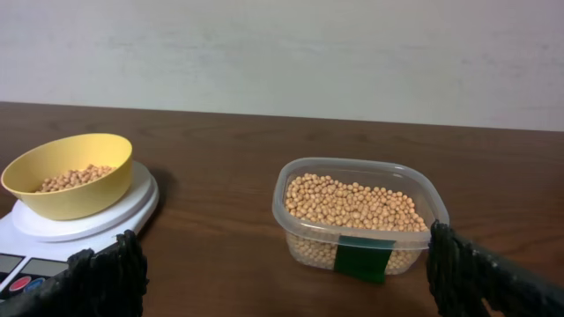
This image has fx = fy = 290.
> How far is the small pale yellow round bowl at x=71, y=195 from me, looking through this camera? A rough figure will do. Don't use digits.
twenty-six centimetres
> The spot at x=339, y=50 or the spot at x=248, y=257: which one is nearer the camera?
the spot at x=248, y=257
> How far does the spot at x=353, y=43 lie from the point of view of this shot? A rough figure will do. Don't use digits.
fifty-two centimetres
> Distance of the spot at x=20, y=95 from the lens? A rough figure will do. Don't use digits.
sixty-seven centimetres
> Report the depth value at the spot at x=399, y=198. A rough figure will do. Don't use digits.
thirty-one centimetres
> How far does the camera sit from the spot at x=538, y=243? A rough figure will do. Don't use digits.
thirty-two centimetres
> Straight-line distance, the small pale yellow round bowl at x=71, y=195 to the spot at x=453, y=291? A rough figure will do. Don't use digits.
thirty centimetres
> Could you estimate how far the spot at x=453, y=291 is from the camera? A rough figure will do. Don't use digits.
eight centimetres
